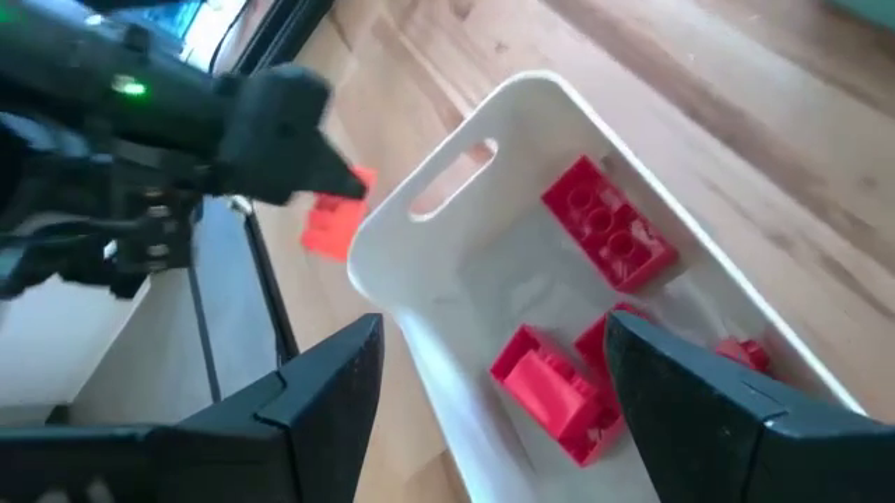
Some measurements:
> So if I just push forward from here, do I pass within 4 cm of the red block at pixel x=620, y=239?
[A] No
[B] Yes
[A]
> How far away from the fingertips is the white bin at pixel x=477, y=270?
[A] 17 cm
[B] 29 cm
[A]
> Forward gap along the tool axis between gripper tips and the red block at pixel x=620, y=239?
[A] 10 cm
[B] 5 cm
[C] 15 cm
[D] 7 cm
[A]
